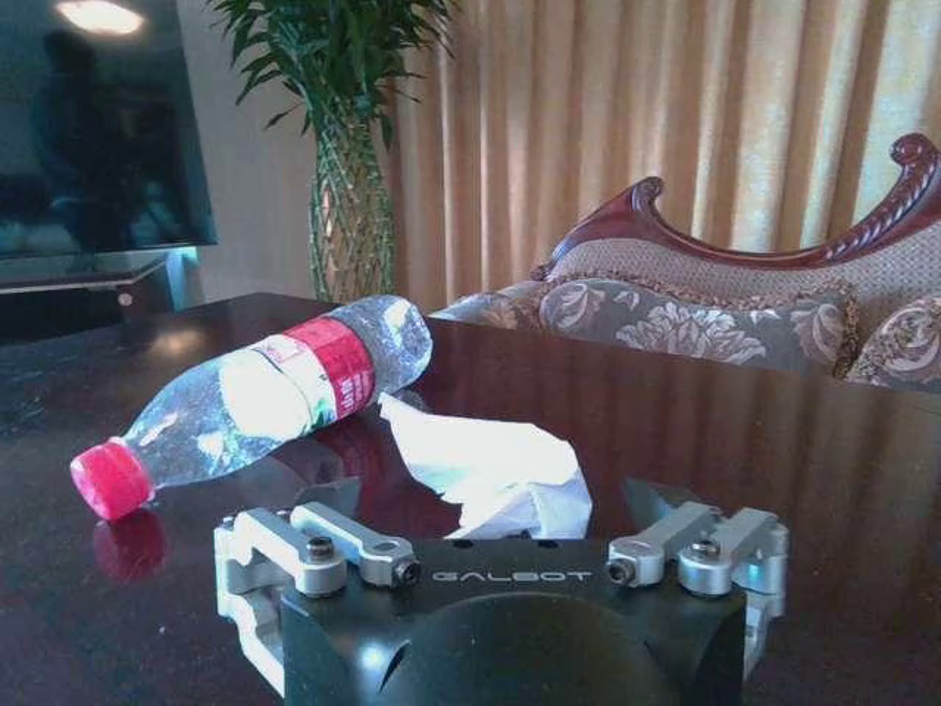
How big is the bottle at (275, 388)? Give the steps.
True size ≈ 20.4 cm
Edges: (77, 485), (421, 318)
Size in the image = √((421 − 77)² + (485 − 318)²) = 382 px
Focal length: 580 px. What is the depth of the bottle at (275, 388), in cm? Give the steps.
Distance = focal length × true size / size in the image = 580 × 20.4 / 382 = 31.0 cm
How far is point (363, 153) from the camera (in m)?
1.979
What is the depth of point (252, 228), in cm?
264.4
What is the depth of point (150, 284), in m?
2.224
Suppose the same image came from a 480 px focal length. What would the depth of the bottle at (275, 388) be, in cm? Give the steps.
Distance = focal length × true size / size in the image = 480 × 20.4 / 382 = 25.6 cm
